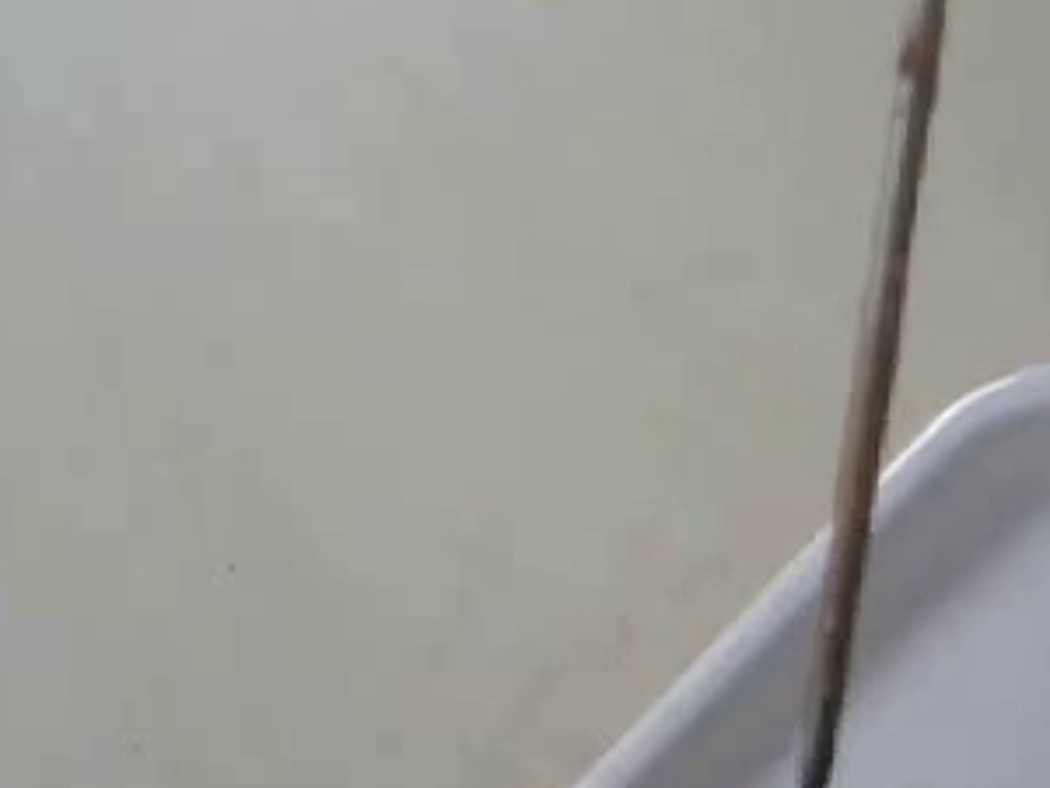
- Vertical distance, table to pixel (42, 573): 0 centimetres
